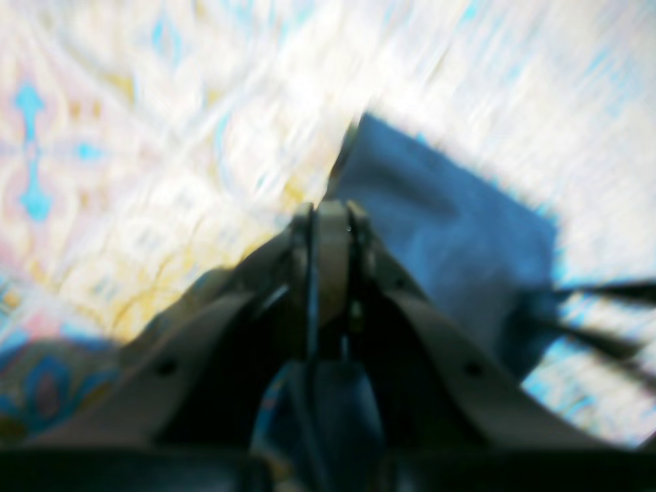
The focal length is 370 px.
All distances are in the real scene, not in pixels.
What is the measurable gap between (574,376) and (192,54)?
15.03 inches

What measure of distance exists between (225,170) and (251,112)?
4.1cm

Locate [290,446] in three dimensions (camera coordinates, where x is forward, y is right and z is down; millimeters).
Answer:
(194, -20, 106)

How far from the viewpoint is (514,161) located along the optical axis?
0.333m

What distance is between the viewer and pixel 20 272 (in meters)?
0.153

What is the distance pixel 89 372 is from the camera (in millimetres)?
157

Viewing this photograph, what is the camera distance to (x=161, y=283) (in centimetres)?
17.7

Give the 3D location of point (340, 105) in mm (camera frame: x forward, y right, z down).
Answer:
(251, 9, -95)

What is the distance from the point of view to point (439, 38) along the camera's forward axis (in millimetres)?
316

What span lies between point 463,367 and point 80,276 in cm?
16.5

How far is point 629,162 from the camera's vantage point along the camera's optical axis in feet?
1.497

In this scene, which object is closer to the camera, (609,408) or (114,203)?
(114,203)

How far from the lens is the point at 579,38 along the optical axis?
1.491 ft

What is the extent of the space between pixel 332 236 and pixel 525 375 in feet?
0.866

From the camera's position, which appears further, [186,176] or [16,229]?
[186,176]

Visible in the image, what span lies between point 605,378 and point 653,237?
22.5 centimetres

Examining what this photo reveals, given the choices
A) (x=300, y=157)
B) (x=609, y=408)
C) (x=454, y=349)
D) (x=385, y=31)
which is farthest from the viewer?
(x=609, y=408)

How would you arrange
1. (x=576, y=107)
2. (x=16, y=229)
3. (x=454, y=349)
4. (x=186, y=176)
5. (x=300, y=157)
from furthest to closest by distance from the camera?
1. (x=576, y=107)
2. (x=300, y=157)
3. (x=186, y=176)
4. (x=16, y=229)
5. (x=454, y=349)

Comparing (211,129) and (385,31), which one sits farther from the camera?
(385,31)

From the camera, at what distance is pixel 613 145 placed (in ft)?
1.455

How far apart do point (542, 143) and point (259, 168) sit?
297 mm

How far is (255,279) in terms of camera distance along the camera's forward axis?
8.9cm

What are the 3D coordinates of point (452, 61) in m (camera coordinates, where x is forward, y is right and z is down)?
(0.319, 0.107, -0.159)
